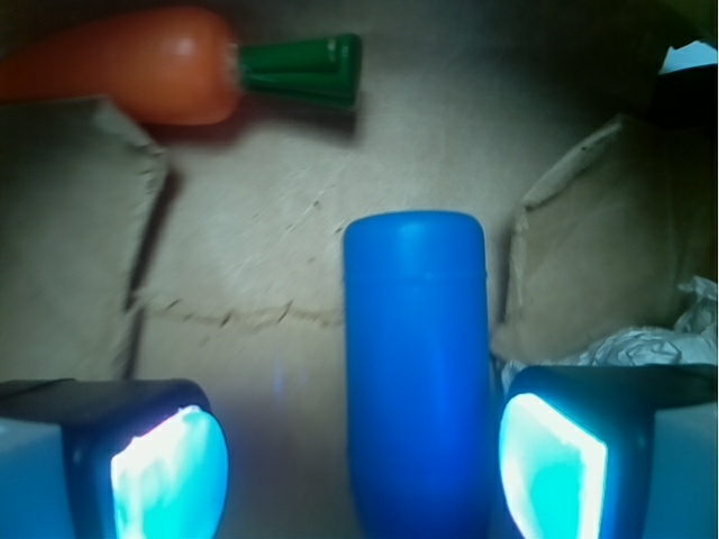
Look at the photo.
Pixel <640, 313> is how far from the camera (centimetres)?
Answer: 9.5 centimeters
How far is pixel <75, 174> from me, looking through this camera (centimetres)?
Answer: 10.2 centimeters
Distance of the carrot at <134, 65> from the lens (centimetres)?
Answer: 8.8 centimeters
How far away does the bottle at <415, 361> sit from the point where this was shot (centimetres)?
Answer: 7.5 centimeters
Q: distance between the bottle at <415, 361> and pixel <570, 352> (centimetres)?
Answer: 5.0 centimeters
